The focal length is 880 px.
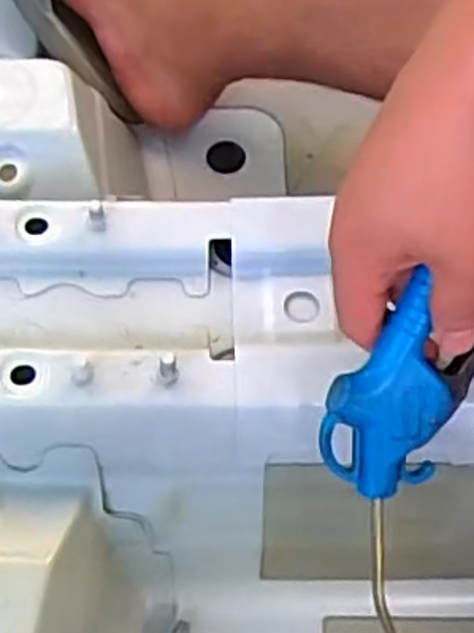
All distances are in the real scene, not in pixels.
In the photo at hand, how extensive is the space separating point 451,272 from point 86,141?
31.1cm

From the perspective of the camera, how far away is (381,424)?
41.5 cm

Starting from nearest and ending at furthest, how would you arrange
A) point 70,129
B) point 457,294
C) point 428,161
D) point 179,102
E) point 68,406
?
1. point 428,161
2. point 457,294
3. point 68,406
4. point 70,129
5. point 179,102

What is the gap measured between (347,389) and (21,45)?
429 millimetres

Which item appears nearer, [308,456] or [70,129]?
[308,456]

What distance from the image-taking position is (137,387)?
454mm

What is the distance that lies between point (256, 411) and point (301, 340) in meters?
0.05

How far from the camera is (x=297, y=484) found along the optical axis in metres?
0.49

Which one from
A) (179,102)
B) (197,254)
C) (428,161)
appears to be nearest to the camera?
(428,161)

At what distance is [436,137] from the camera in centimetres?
33.1

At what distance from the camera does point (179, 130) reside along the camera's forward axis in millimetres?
694

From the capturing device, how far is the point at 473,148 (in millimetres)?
329

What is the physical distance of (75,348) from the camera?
476 mm

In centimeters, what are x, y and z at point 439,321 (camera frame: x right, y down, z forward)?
(8.8, 0.2, 39.2)

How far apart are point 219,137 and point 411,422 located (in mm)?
361

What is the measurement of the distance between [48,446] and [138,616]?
14.1 cm

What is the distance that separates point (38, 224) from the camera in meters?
0.50

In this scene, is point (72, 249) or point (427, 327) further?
point (72, 249)

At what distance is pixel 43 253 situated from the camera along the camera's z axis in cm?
49.4

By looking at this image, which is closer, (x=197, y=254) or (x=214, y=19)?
(x=197, y=254)

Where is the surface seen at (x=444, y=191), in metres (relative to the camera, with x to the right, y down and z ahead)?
(0.078, -0.047, 0.339)

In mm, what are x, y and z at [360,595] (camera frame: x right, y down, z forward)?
(74, 168, 537)

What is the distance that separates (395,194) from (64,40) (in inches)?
15.75
